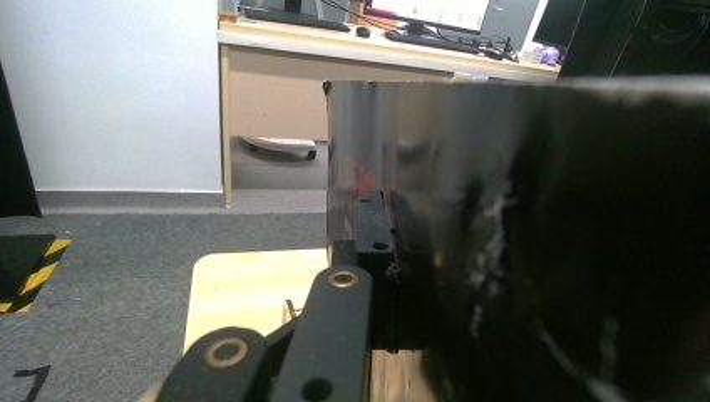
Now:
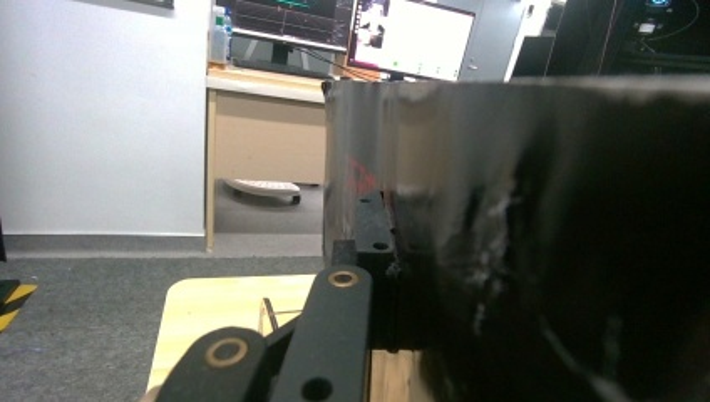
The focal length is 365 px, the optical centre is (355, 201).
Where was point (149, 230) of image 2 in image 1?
[170, 187]
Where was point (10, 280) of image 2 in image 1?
[46, 235]
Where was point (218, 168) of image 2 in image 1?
[234, 125]
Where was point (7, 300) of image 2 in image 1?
[46, 253]
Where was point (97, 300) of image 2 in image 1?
[127, 254]
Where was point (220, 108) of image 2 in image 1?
[233, 63]
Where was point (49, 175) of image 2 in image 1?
[71, 134]
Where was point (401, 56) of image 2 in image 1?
[420, 3]
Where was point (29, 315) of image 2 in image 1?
[67, 268]
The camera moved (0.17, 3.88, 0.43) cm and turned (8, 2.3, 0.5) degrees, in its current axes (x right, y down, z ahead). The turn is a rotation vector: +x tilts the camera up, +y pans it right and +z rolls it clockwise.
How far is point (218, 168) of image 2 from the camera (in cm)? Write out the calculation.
In image 1: (234, 125)
Lens distortion: small
Corrected for the turn = (234, 125) rotated by (-8, -2.3, -0.5) degrees = (220, 177)
Parallax in y = 177 − 168 = 9 px, too small to triangulate
Estimated depth ≈ 147.7 cm
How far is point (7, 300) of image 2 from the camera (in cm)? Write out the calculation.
In image 1: (46, 253)
Lens distortion: small
Corrected for the turn = (46, 253) rotated by (-8, -2.3, -0.5) degrees = (10, 312)
Parallax in y = 312 − 300 = 12 px
Pixels from centre = 312 − 201 = 111 px
Depth = (focal length × move down − pixels from centre × move ahead) / parallax = (365 × 3.88 − 111 × 0.43) / 12 = (1416.2 − 47.73) / 12 = 1368.47 / 12 = 114.0 cm
